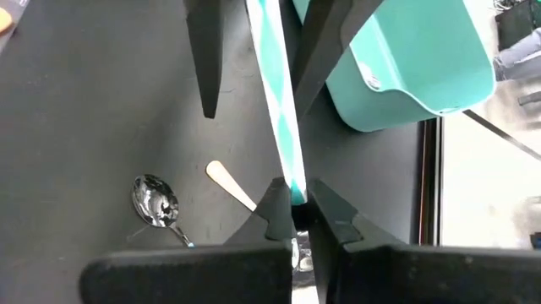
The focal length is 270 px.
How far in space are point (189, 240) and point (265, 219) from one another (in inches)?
8.32

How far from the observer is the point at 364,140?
1.277ft

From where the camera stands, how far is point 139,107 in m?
0.266

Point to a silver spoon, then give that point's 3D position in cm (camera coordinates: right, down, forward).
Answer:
[155, 203], at (-10.6, 4.7, 25.1)

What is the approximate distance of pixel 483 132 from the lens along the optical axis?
79.52 inches

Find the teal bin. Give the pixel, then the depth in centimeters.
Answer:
(406, 58), 43.0 centimeters

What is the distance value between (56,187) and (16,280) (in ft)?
0.230

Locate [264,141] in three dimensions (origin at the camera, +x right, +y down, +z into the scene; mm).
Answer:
(-7, -13, 318)

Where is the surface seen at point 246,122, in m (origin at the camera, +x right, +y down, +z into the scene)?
(-0.027, -0.034, 0.313)

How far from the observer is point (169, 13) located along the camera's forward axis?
0.304 m

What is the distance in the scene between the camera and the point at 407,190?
40.4 cm

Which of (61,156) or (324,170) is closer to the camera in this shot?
(61,156)

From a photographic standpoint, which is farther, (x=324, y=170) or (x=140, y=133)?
(x=324, y=170)

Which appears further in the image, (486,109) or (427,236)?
(486,109)

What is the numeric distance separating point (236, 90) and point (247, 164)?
87 millimetres

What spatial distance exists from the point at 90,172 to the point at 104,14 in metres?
0.162

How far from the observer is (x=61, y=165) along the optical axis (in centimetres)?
22.8

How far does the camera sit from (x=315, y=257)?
0.086 metres

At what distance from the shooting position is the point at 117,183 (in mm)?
242
